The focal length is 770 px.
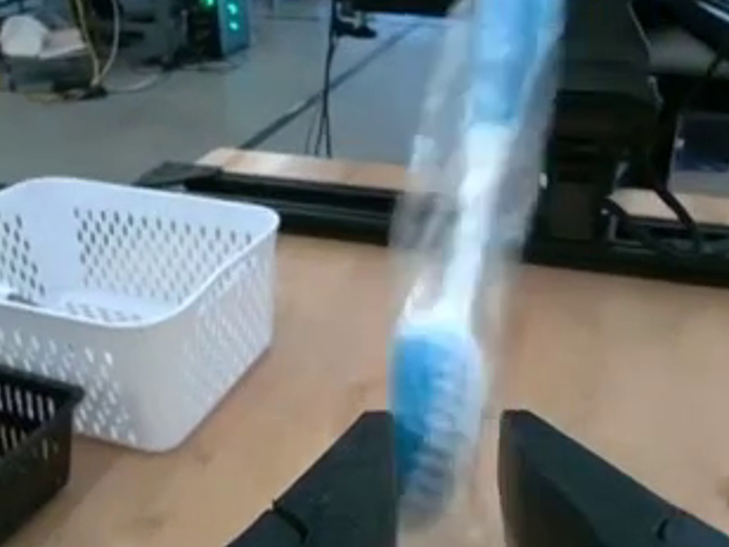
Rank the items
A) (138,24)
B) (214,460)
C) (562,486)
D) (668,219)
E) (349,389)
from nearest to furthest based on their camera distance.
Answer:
1. (562,486)
2. (214,460)
3. (349,389)
4. (668,219)
5. (138,24)

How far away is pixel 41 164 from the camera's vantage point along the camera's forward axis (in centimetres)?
326.7

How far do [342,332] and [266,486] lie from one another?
0.147 metres

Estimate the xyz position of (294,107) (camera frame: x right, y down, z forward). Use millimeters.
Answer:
(-353, -831, 3910)

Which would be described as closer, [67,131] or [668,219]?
[668,219]

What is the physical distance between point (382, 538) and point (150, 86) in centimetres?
456.6

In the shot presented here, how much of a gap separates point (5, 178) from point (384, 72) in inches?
81.62

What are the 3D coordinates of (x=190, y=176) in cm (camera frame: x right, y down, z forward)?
(-15.8, -8.7, 70.1)

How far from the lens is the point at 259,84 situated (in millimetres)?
4311

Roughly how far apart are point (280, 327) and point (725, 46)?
64.5 cm

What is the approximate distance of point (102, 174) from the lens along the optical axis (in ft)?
10.401

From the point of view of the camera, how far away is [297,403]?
0.437m

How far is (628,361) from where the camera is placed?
47.0 centimetres

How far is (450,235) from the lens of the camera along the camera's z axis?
0.396 ft

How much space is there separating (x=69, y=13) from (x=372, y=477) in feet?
16.089

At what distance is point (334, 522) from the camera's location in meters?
0.071

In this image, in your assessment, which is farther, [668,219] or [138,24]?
[138,24]

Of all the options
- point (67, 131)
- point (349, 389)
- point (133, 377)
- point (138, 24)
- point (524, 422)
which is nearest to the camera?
point (524, 422)

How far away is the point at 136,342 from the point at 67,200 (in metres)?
0.207

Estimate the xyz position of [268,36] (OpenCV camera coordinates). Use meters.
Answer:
(-0.642, -1.577, 5.192)

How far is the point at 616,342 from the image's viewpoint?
1.607 feet

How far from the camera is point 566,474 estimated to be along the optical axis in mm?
82

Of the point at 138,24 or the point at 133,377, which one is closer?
the point at 133,377
